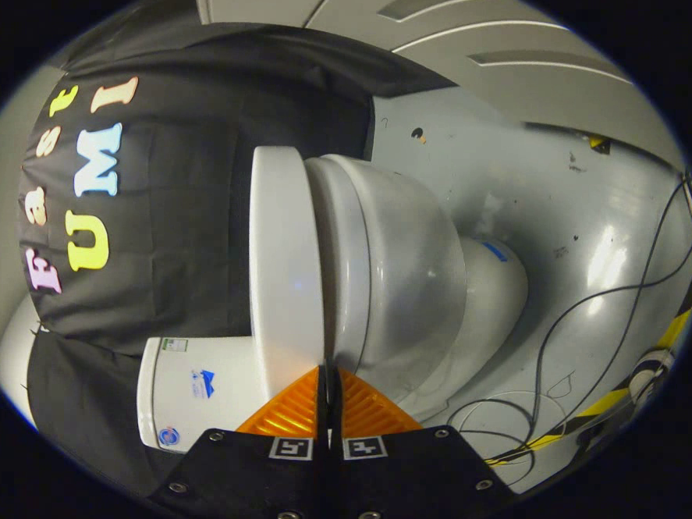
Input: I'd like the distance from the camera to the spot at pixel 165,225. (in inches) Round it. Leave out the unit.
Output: 33
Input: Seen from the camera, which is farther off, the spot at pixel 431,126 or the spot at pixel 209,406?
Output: spot at pixel 431,126
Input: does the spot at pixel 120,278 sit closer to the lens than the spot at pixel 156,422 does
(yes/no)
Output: No
